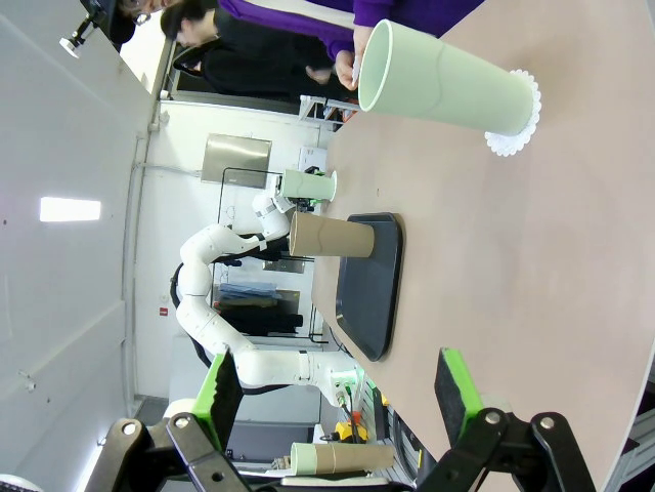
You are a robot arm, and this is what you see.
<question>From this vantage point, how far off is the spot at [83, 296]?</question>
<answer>2.84 m.</answer>
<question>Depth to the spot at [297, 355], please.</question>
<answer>1.14 m.</answer>
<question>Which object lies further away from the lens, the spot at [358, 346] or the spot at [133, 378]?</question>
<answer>The spot at [133, 378].</answer>
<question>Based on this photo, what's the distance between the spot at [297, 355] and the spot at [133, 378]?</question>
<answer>4.08 m.</answer>
